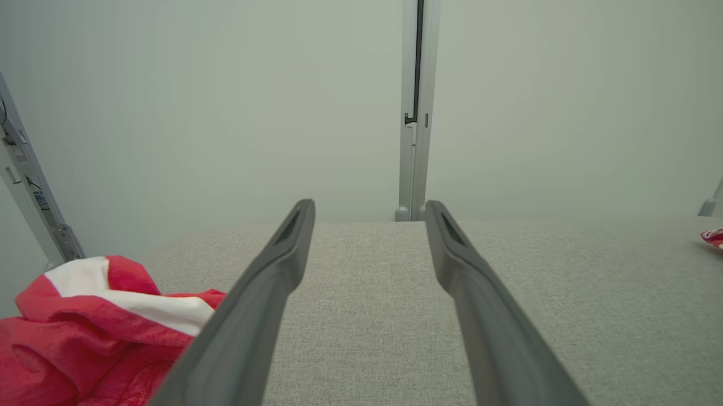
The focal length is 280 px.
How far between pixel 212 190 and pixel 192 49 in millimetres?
358

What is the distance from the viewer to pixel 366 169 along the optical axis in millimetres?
757

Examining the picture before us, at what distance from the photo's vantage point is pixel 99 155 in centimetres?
71.7

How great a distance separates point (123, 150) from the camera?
714mm

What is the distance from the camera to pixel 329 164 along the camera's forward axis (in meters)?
0.749

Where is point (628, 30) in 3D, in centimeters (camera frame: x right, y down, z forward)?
(63.9, -39.1, 62.0)

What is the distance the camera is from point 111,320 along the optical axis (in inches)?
6.73

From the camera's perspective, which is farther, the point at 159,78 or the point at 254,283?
the point at 159,78

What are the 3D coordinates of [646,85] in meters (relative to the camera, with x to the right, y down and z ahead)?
(0.734, -0.277, 0.671)

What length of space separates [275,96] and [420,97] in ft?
1.175

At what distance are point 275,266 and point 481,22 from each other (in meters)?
0.743

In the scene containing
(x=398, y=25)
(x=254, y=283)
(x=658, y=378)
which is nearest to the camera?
(x=254, y=283)

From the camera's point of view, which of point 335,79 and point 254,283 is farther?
point 335,79

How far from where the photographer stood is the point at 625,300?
0.918 feet

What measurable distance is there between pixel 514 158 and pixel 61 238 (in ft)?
4.426

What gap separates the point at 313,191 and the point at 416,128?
0.324 meters

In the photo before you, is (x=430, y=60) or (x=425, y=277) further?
(x=430, y=60)

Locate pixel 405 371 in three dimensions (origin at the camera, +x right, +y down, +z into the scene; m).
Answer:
(0.037, 0.147, 0.225)

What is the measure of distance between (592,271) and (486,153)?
466mm

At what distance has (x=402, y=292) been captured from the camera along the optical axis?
30.5cm

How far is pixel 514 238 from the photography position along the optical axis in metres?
0.407

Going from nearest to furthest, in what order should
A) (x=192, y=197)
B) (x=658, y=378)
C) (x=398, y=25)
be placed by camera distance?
(x=658, y=378) → (x=398, y=25) → (x=192, y=197)

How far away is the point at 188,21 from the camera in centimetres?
60.4
